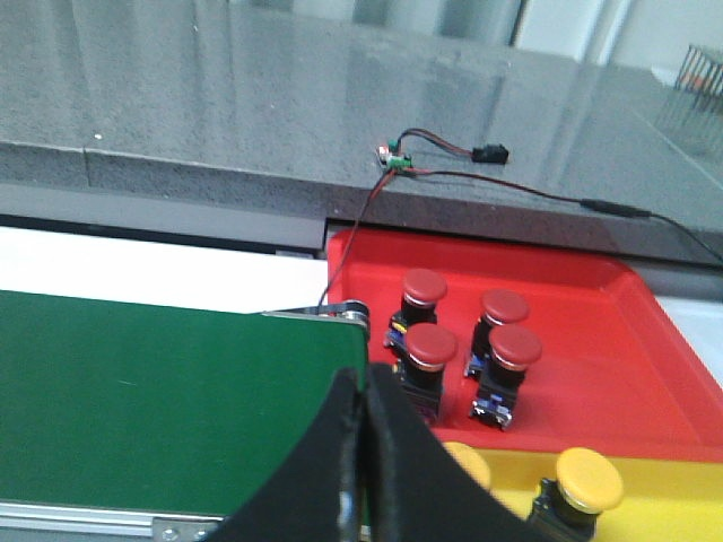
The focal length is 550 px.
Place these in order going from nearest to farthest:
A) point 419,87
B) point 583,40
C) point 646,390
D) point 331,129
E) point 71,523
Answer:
point 71,523, point 646,390, point 331,129, point 419,87, point 583,40

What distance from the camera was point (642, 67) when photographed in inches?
41.90

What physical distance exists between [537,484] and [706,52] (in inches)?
34.44

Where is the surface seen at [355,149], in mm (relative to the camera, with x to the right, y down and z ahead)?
(-11, -117, 591)

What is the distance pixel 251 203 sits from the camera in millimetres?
541

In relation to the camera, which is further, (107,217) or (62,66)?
(62,66)

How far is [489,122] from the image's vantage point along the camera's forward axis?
2.358ft

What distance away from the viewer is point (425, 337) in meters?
0.395

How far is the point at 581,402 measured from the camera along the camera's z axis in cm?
46.7

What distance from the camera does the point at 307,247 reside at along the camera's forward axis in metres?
0.595

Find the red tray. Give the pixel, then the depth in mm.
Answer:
(589, 372), 498 mm

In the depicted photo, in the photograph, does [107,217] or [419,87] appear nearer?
[107,217]

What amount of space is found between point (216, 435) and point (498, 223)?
34.5 cm

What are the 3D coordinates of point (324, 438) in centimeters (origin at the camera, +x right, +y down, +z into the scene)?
(-0.6, 2.7, 8.4)

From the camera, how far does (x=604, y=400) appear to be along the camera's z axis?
1.548 feet

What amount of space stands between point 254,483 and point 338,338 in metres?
0.124

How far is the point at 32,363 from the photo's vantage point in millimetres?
339

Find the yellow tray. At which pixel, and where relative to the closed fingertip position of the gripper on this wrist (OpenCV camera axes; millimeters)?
(679, 514), offset (221, 148, 276)

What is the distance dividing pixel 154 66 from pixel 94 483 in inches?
22.17
